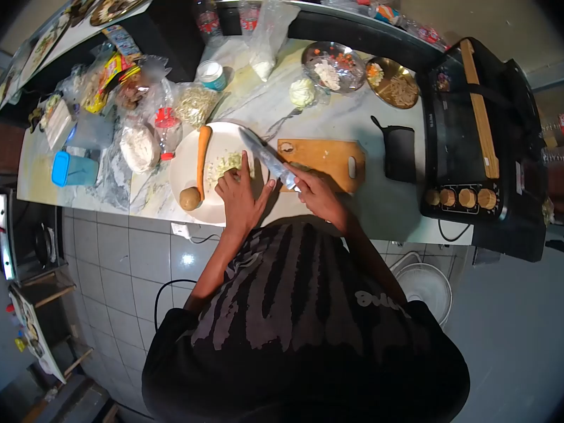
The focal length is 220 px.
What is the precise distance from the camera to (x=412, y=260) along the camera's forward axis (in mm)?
1506

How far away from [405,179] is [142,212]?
76.2 cm

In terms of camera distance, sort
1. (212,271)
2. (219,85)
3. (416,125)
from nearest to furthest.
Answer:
(212,271) → (219,85) → (416,125)

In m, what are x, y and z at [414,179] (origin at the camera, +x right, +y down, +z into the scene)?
(0.396, -0.099, 0.555)

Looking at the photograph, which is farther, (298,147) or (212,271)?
(298,147)

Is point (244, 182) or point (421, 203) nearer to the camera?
point (244, 182)

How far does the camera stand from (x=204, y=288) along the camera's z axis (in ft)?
1.35

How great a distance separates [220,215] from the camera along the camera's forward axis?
534 mm

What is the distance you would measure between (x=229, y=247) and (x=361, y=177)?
0.38 m

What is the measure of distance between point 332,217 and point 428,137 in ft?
1.46

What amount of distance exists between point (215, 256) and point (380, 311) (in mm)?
338

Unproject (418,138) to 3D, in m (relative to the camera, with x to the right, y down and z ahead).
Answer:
(0.420, -0.230, 0.549)

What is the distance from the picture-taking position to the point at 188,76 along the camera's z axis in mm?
486

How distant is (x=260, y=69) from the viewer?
0.49 meters

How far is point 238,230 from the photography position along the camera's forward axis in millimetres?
441

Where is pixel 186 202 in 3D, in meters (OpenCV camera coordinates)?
(-0.226, -0.022, 0.481)

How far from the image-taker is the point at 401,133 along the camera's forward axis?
538mm

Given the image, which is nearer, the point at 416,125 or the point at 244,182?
the point at 244,182

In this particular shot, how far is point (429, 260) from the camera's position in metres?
1.48

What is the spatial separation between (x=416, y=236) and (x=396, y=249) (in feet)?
3.59

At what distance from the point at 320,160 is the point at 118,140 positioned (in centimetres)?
61.1

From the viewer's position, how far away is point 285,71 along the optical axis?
20.74 inches

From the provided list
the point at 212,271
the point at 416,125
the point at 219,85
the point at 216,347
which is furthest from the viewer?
the point at 416,125
